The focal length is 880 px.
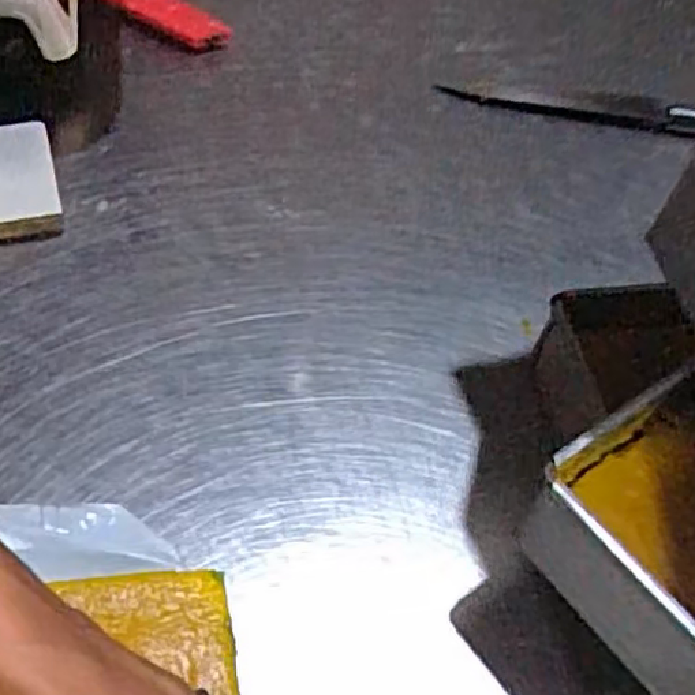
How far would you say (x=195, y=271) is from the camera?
0.547 meters

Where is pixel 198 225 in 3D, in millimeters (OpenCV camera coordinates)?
(-97, -79, 567)

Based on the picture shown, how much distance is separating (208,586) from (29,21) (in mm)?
393

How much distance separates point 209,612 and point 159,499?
0.085m

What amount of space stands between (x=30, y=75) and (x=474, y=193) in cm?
31.7

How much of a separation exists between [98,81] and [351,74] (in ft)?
0.614

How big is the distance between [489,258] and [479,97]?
154 millimetres

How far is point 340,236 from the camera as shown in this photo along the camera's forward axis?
583 mm

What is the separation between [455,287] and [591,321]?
0.103 m

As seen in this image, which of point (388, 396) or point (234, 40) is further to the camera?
point (234, 40)

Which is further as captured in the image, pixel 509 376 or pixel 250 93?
pixel 250 93

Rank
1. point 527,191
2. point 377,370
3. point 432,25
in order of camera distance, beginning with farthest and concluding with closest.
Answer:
point 432,25, point 527,191, point 377,370

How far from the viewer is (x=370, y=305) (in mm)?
553

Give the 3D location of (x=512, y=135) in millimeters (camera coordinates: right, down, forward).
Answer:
(120, -154, 659)

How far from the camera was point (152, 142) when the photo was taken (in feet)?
1.981

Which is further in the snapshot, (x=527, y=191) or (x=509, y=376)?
(x=527, y=191)

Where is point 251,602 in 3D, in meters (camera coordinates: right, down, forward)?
(-0.048, 0.128, 0.435)

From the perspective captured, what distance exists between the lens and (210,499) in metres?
0.461

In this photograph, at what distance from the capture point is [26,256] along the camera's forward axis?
0.539 meters

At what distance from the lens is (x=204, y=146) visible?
60.9 cm

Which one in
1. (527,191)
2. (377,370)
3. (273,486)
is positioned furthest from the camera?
(527,191)

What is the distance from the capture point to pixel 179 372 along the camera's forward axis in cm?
50.3

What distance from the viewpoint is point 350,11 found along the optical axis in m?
0.708
